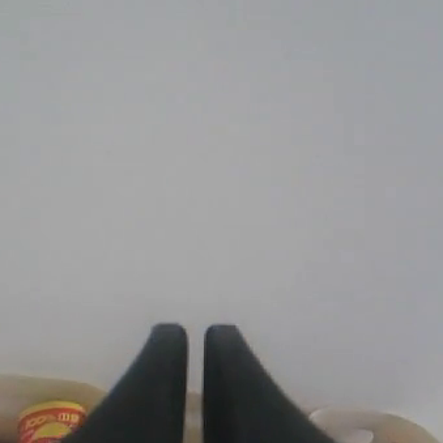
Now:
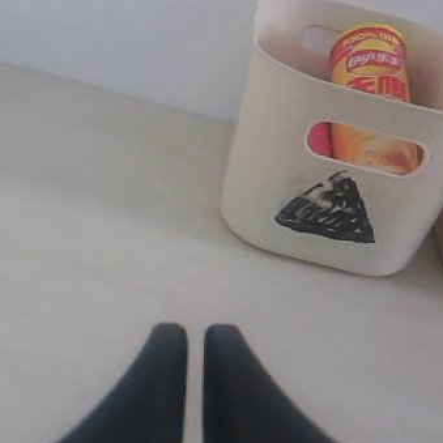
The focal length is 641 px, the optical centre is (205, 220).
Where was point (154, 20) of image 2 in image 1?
out of view
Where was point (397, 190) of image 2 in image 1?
out of view
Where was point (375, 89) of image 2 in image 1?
out of view
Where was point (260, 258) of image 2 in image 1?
out of view
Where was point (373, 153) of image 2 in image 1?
out of view
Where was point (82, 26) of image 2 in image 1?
out of view
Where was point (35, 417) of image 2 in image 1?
out of view
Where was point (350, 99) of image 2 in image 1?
out of view
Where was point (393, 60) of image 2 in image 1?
out of view
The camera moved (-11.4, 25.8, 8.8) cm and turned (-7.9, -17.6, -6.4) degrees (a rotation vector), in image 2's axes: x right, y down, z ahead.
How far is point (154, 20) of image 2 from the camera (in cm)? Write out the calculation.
In image 1: out of view, so can't triangulate
Depth by eye ~ 62.8 cm
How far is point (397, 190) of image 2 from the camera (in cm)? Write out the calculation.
In image 1: out of view, so can't triangulate
Depth by eye ~ 43.8 cm
